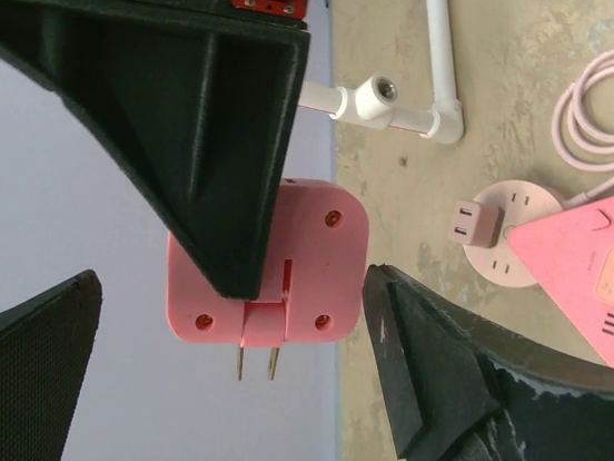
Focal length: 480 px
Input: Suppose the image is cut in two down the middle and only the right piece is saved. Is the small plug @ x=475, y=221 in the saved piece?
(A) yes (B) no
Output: A
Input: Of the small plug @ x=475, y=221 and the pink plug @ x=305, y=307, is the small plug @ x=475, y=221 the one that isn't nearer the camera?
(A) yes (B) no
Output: A
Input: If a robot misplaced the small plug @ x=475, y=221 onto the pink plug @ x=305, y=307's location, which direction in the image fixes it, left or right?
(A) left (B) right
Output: B
